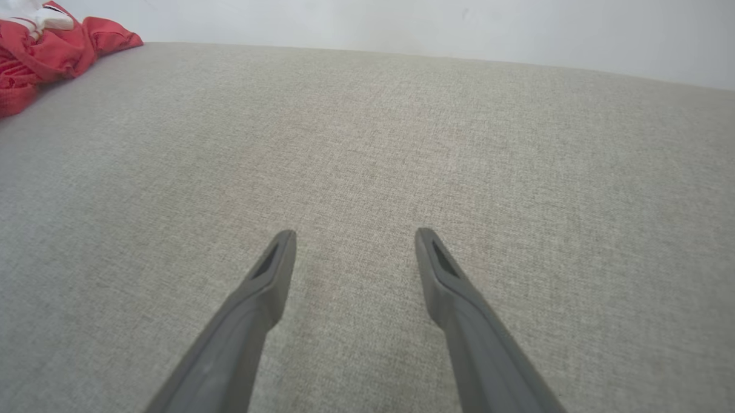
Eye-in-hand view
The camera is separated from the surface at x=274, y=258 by 10 cm.
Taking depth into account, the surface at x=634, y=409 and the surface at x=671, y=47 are 45 cm apart.
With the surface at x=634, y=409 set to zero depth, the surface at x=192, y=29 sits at 47 cm.
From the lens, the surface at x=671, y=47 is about 34 cm away.
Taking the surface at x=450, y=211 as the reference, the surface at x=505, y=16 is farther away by 24 cm.
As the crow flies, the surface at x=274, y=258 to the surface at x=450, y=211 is 9 cm.
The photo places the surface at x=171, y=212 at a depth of 16 cm.
